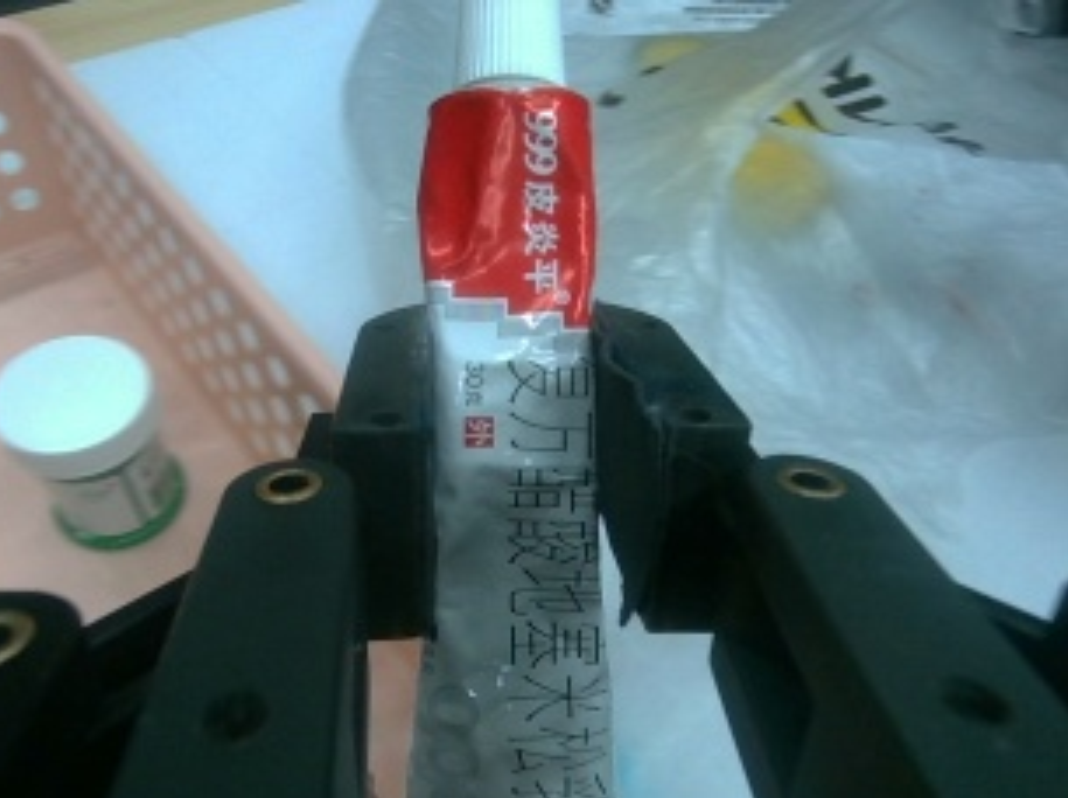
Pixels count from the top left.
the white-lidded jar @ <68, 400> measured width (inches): 1.3
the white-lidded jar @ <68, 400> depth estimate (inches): 7.8
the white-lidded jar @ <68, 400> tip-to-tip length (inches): 2.5
